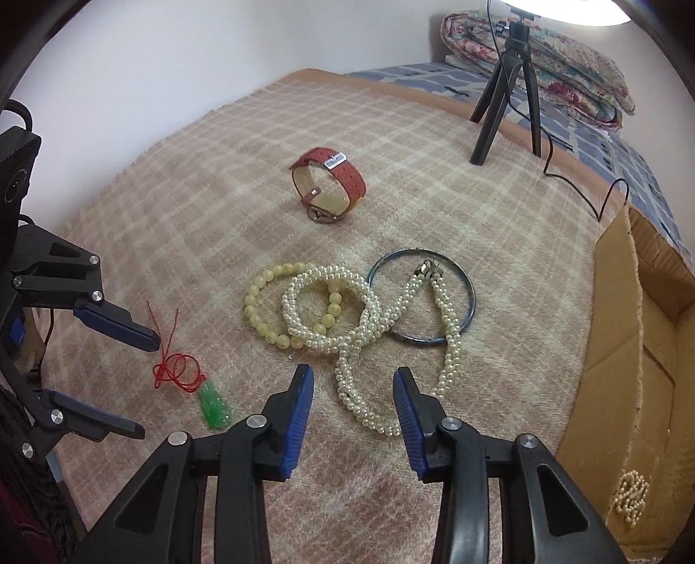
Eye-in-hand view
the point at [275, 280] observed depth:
6.9 inches.
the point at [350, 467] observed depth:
4.6 inches.
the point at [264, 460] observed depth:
2.6 inches.
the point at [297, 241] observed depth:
7.5 inches.
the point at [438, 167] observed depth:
9.3 inches.
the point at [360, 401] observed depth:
5.2 inches.
